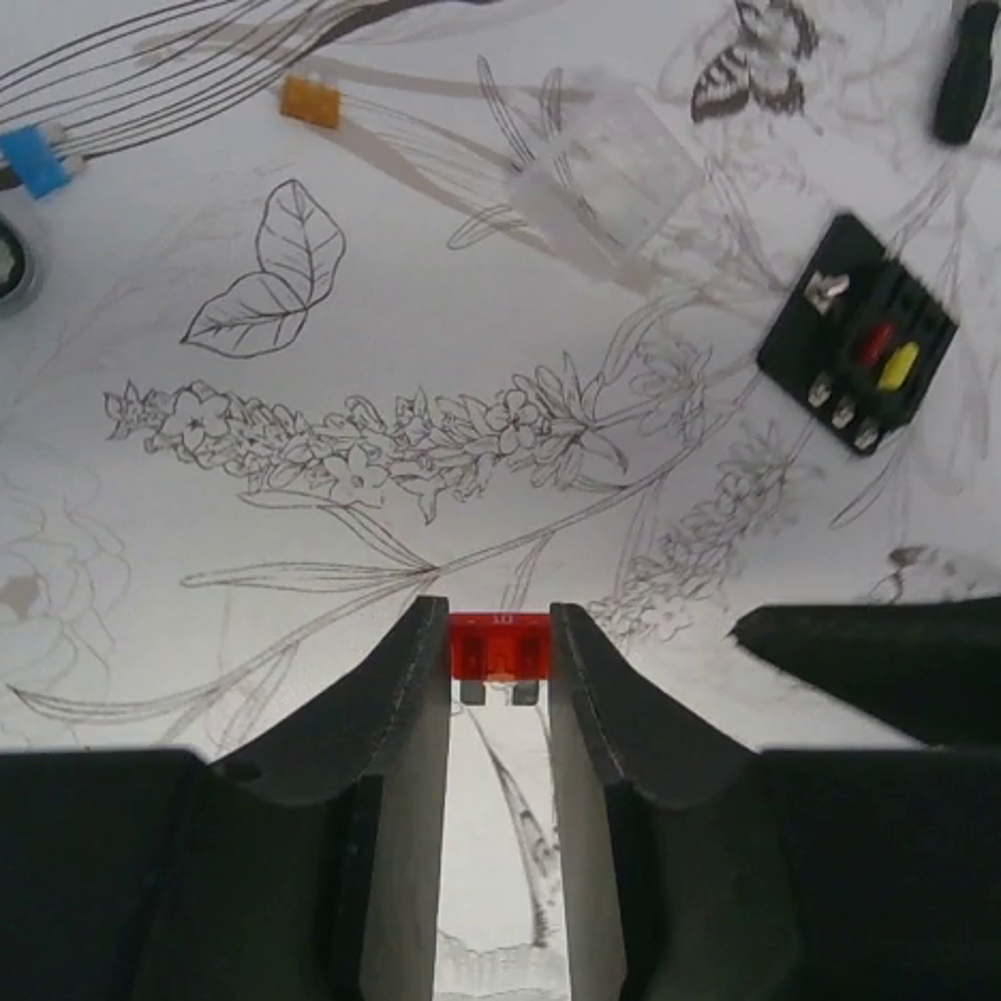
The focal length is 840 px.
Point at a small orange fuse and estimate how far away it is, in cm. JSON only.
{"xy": [311, 101], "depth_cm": 27.9}
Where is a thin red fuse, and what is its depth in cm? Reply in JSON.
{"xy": [497, 647], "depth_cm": 15.2}
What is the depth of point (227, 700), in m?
0.27
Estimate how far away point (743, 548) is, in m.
0.34
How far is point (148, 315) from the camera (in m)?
0.26
